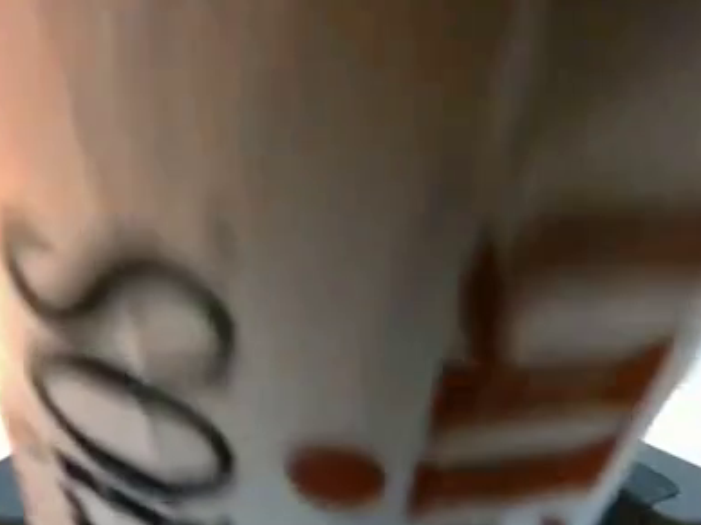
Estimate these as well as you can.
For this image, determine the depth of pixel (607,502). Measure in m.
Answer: 0.066
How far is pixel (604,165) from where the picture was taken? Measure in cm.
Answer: 4.3
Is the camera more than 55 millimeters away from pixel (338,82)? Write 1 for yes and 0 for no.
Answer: 0
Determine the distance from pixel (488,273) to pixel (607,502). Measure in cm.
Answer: 3.8
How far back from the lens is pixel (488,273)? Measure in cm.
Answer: 4.5
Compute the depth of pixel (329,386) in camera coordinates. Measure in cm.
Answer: 4.6
